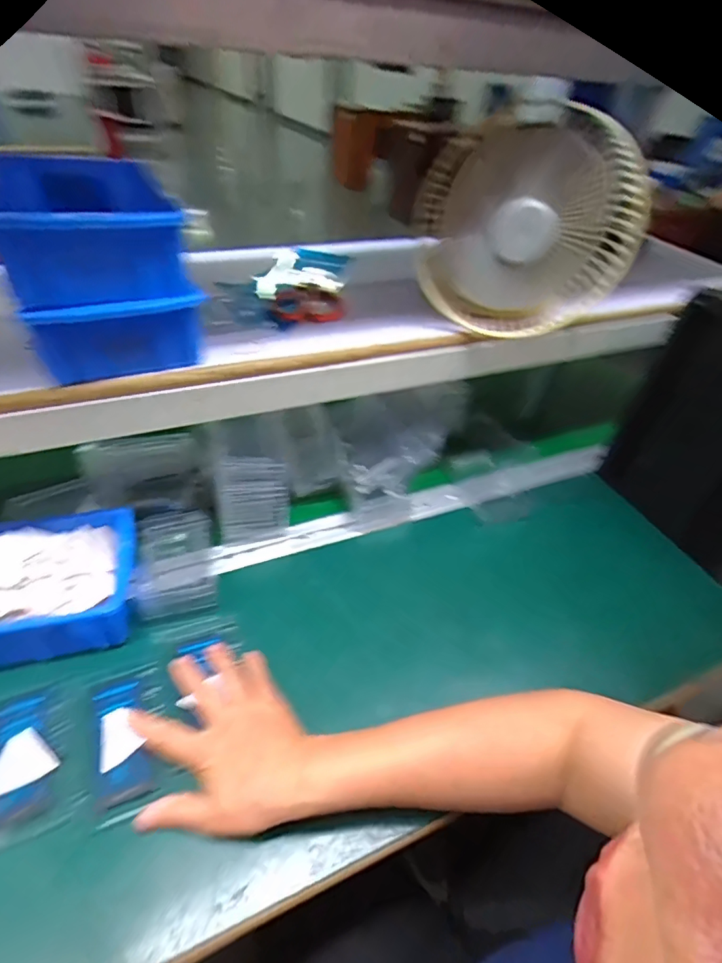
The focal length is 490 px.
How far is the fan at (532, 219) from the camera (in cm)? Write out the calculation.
Opposite edges: (412, 217), (651, 215)
True span: about 23.7 cm
Apparent span = sqrt((651 - 412)^2 + (217 - 215)^2) = 239 px
Distance from the camera = focal length * true span / apparent span = 490 * 23.7 / 239 = 48.6 cm
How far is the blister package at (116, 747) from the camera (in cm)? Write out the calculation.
Opposite edges: (115, 681), (127, 801)
True span: about 10.1 cm
Apparent span = sqrt((127 - 115)^2 + (801 - 681)^2) = 121 px
Distance from the camera = focal length * true span / apparent span = 490 * 10.1 / 121 = 40.9 cm
